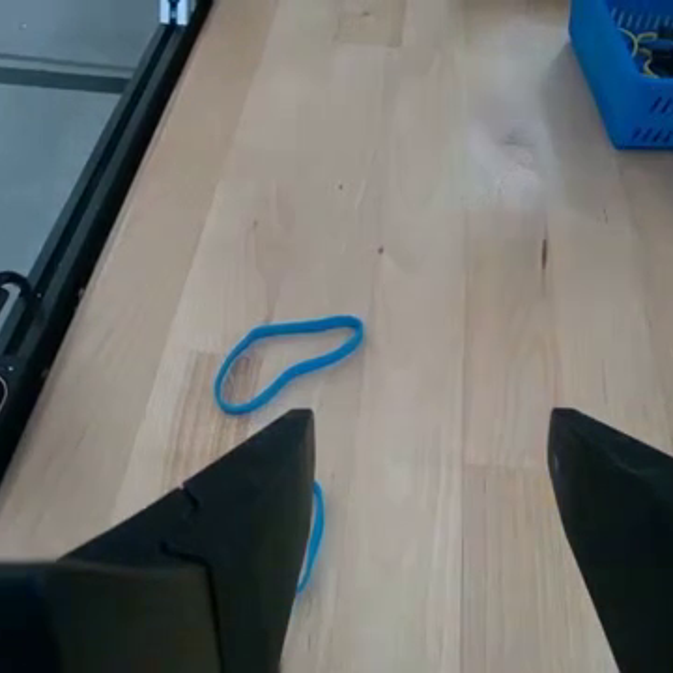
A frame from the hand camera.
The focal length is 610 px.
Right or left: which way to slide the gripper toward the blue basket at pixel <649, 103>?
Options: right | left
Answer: right
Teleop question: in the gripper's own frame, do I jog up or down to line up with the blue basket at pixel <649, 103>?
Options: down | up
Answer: up
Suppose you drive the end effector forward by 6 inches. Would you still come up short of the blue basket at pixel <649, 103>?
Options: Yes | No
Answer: Yes
